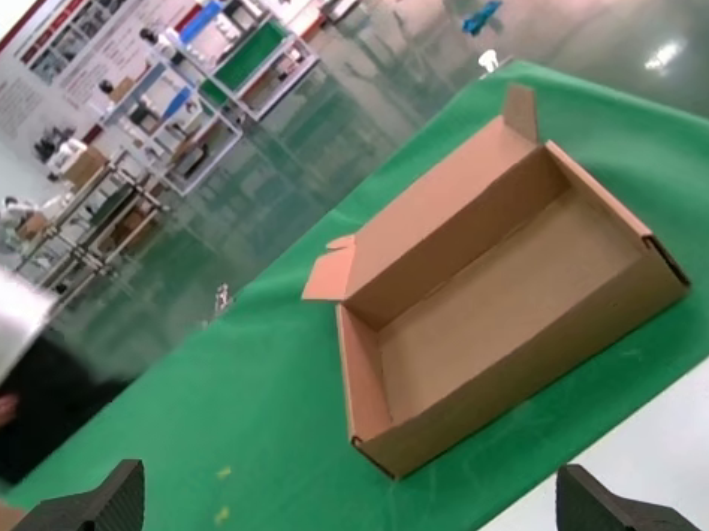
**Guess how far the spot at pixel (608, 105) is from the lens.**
Maybe 58.4 centimeters.

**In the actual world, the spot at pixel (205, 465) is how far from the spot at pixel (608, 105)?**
Around 57.9 centimeters.

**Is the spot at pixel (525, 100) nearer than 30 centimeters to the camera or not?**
nope

